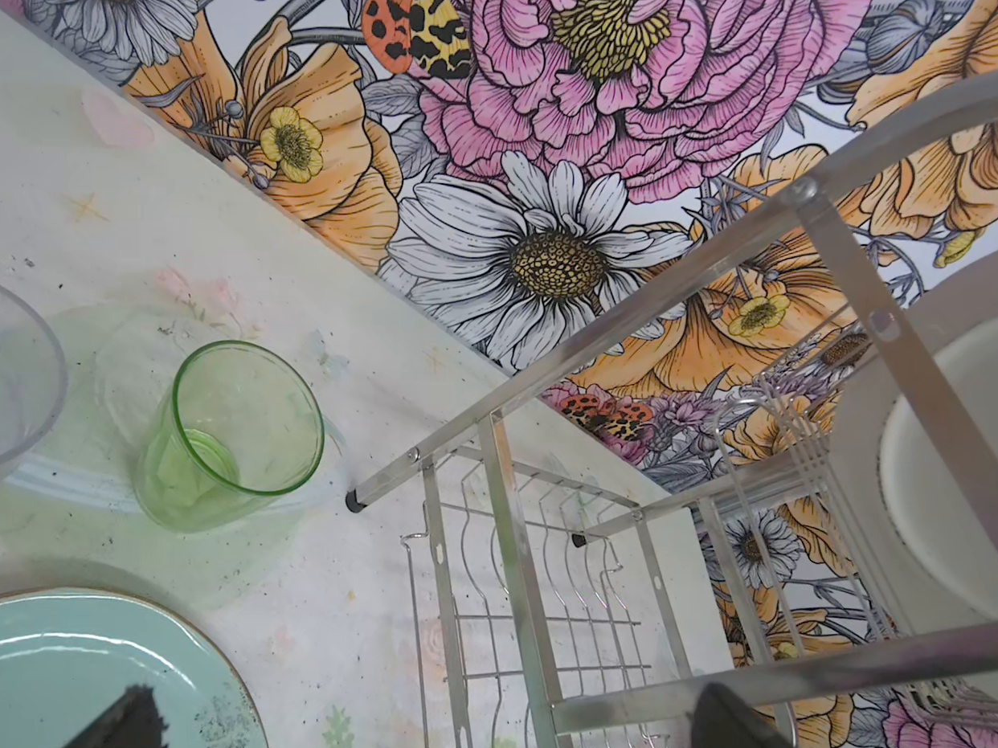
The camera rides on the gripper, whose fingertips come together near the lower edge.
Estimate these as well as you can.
Straight-line range from the fingertips to the mint green plate @ x=54, y=700: 24 cm.
